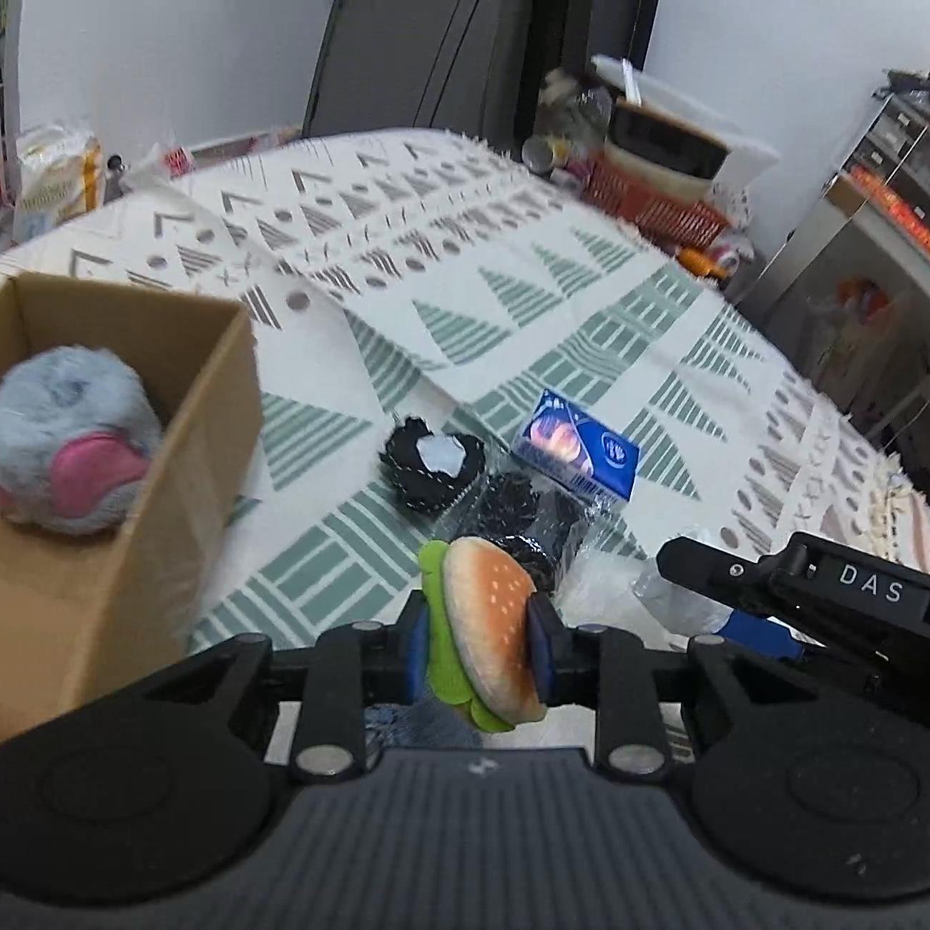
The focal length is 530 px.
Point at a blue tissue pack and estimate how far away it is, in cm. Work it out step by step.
Position in the image: (576, 450)
Edges: (528, 420), (632, 486)
Apparent span = √((632 - 528)² + (486 - 420)²) = 123 px
Real span ≈ 7.0 cm
Depth = focal length × real span / apparent span = 530 × 7.0 / 123 = 30.2 cm
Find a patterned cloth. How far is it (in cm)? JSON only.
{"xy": [405, 272], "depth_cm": 40.5}
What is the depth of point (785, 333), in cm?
86.7
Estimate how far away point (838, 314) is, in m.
0.729
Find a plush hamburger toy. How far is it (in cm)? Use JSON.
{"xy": [476, 589], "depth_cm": 13.4}
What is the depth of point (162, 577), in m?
0.156
